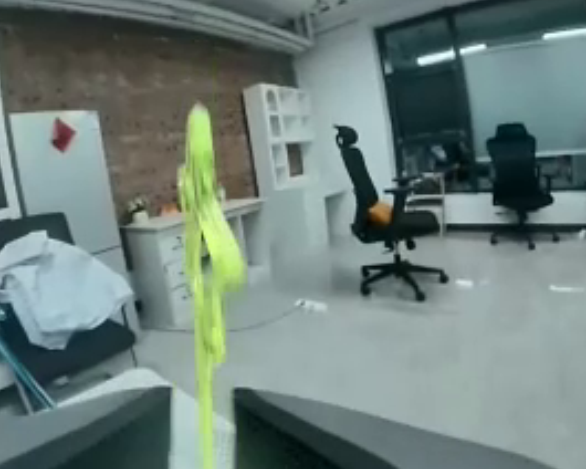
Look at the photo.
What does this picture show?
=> A gripper holds up a bright yellow-green, ribbon-like object in a room with office chairs and white furniture.
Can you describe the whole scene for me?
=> This is an indoor room with a shiny pale floor, a brick wall on the left and dark-framed windows on the right. Two black office chairs stand on the right side, while white drawers, shelves and a chair with white fabric on it are toward the left. In front, a bright yellow-green strip-like object rises from between the dark jaws of a gripper.
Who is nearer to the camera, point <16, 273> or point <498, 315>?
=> Point <16, 273>
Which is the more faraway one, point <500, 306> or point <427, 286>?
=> Point <427, 286>
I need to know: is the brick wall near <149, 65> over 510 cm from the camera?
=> No
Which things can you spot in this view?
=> I can see black office chairs, a white desk with drawers, a white shelf unit, a pale cabinet or fridge, white fabric on a chair, windows, a brick wall, a yellow-green ribbon-like object and dark gripper jaws.
